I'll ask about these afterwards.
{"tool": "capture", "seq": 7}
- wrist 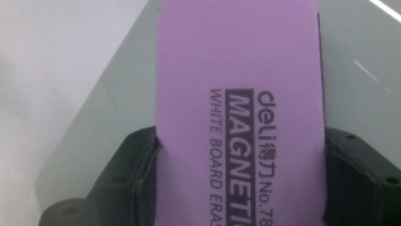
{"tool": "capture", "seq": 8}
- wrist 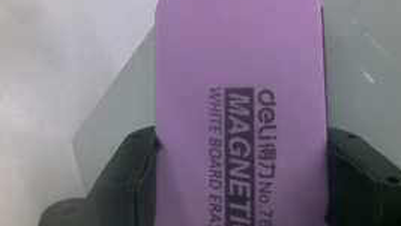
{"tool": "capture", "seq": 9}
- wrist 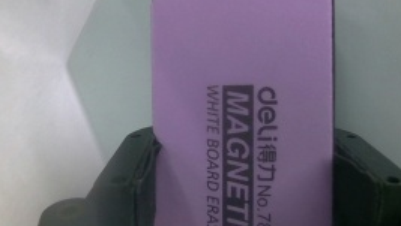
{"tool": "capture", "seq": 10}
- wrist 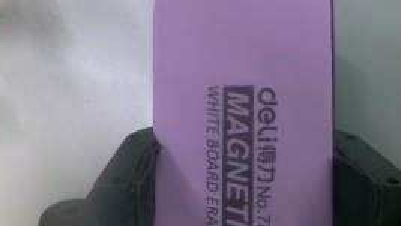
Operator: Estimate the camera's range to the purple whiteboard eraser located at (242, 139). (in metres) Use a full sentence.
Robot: The z-distance from the camera to the purple whiteboard eraser located at (242, 139) is 0.082 metres.
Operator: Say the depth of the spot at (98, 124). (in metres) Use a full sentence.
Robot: Relative to the camera, the spot at (98, 124) sits at a depth of 0.222 metres.
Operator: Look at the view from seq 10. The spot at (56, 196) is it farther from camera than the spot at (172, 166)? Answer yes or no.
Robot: Yes
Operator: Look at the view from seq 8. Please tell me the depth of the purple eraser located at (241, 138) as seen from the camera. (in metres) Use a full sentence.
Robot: The depth of the purple eraser located at (241, 138) is 0.089 metres.
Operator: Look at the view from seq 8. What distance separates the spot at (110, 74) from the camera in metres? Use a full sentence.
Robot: Judging by eye, the spot at (110, 74) is 0.289 metres from the camera.
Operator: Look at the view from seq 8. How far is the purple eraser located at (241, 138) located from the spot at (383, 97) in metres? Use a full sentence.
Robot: The purple eraser located at (241, 138) and the spot at (383, 97) are 0.063 metres apart.
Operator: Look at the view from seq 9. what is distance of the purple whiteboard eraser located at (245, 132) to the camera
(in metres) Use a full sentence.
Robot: The picture puts the purple whiteboard eraser located at (245, 132) at a depth of 0.083 metres.
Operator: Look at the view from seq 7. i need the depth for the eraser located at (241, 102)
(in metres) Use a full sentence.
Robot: The eraser located at (241, 102) appears at a camera distance of 0.092 metres.
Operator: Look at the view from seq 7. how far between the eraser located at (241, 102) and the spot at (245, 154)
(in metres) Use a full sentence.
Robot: The segment joining the eraser located at (241, 102) and the spot at (245, 154) has a length of 0.015 metres.
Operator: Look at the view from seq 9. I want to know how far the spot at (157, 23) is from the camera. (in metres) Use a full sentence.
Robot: Measured from the camera, the spot at (157, 23) is 0.092 metres away.
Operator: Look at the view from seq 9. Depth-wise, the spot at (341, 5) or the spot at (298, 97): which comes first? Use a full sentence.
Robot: Comparing the spot at (341, 5) and the spot at (298, 97), the smaller distance from the camera belongs to the spot at (298, 97).
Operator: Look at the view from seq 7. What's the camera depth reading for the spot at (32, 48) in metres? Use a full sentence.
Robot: Along the camera's viewing axis, the spot at (32, 48) is 0.371 metres out.
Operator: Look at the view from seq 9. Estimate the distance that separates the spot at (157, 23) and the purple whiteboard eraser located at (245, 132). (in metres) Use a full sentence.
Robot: The Euclidean distance from the spot at (157, 23) to the purple whiteboard eraser located at (245, 132) measures 0.039 metres.
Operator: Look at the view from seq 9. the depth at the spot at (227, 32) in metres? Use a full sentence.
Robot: The camera depth at the spot at (227, 32) is 0.086 metres.
